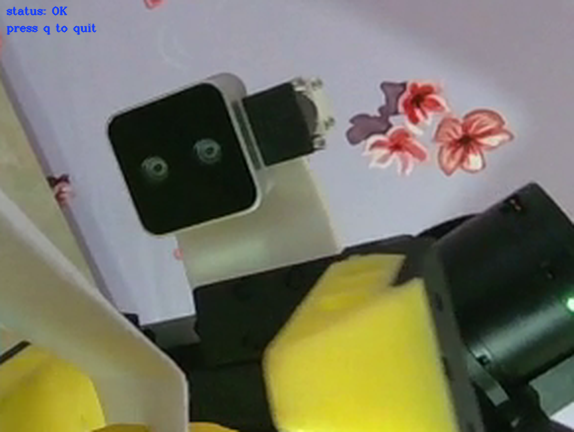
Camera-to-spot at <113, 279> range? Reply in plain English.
The camera depth at the spot at <113, 279> is 79.8 cm.
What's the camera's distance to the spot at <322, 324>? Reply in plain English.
The photo places the spot at <322, 324> at a depth of 15.5 cm.
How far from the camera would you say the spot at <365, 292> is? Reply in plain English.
The range from the camera to the spot at <365, 292> is 16.7 cm.
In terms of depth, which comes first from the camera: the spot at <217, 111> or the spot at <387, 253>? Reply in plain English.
Of the spot at <217, 111> and the spot at <387, 253>, the camera is closer to the spot at <387, 253>.
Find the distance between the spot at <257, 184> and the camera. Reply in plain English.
Relative to the camera, the spot at <257, 184> sits at a depth of 23.1 cm.
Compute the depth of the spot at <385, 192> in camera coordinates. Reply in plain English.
The estimated depth of the spot at <385, 192> from the camera is 76.9 cm.
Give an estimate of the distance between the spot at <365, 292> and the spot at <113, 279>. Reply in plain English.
The distance from the spot at <365, 292> to the spot at <113, 279> is 66.2 cm.
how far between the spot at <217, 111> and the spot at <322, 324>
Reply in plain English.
Between the spot at <217, 111> and the spot at <322, 324>, the distance is 9.4 cm.
